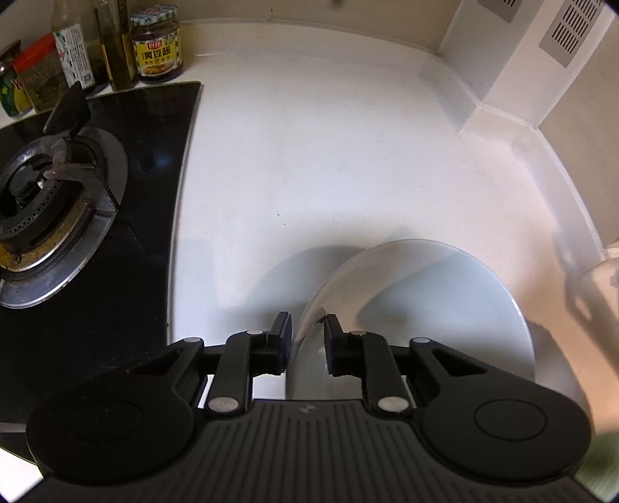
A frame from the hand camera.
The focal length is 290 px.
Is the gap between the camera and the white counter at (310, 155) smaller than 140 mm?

No

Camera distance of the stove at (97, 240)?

184 mm

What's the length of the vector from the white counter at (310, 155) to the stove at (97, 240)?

207 mm

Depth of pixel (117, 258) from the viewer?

186 mm

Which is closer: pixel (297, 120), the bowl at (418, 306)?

The bowl at (418, 306)

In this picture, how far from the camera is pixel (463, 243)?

262 mm

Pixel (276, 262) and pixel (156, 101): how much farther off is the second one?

50 mm

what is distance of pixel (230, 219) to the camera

224 mm

